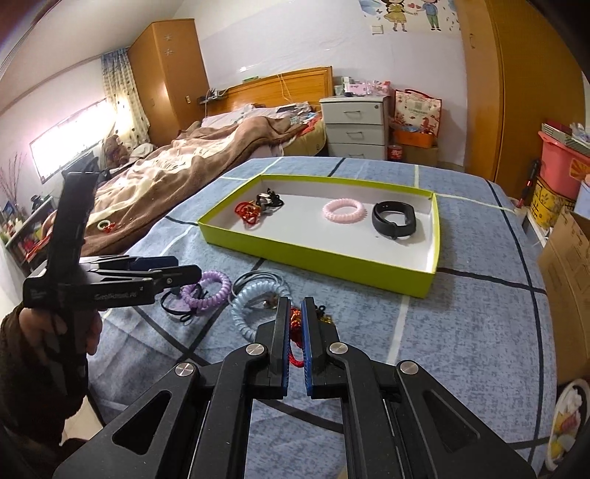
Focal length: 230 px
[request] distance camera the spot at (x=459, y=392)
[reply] The camera is 4 inches from the spot at (x=459, y=392).
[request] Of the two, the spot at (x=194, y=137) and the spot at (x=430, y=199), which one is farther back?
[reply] The spot at (x=194, y=137) is more distant.
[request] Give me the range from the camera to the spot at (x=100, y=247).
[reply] Close to 18 inches.
